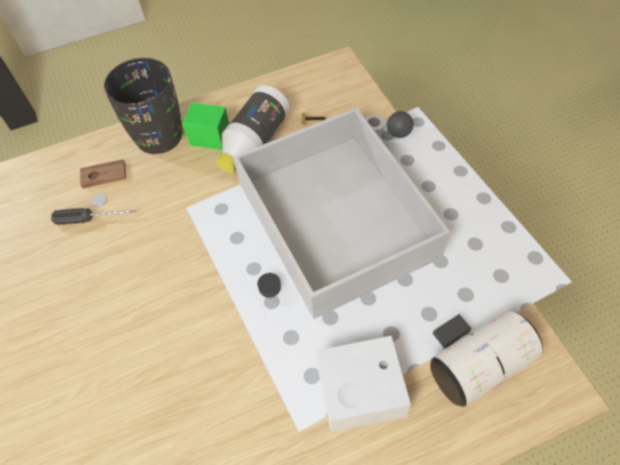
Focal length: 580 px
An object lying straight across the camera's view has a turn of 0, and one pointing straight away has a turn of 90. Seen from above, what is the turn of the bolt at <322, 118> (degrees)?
2

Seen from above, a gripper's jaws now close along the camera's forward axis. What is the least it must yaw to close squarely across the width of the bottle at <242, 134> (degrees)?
63

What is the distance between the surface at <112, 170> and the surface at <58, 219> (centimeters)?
11

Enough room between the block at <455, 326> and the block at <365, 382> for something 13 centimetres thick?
No.

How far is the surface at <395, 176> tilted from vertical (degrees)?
0

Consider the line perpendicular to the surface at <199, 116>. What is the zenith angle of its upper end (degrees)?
0

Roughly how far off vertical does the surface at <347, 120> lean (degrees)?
0

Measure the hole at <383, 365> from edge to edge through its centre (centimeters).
1

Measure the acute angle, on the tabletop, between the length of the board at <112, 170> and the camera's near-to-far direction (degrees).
81

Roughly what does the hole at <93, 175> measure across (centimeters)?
2

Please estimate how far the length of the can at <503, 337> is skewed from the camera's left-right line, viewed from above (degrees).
31

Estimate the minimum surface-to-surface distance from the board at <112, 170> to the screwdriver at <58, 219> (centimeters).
5

